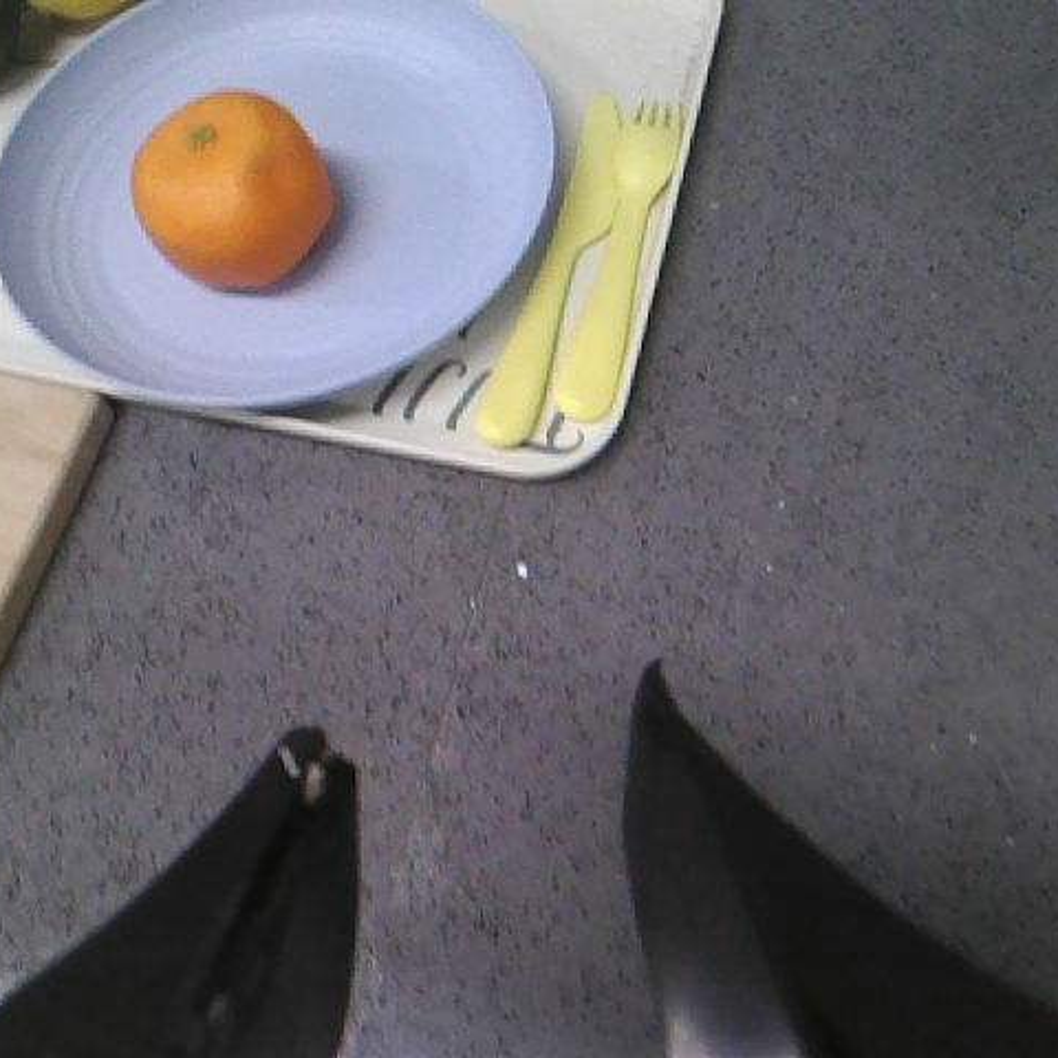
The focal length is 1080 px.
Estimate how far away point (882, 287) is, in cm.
41.1
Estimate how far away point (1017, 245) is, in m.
0.412
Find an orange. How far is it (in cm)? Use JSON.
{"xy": [232, 186], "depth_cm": 38.2}
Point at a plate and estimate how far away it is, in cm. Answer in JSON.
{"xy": [417, 98], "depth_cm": 47.0}
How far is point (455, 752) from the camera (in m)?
0.350
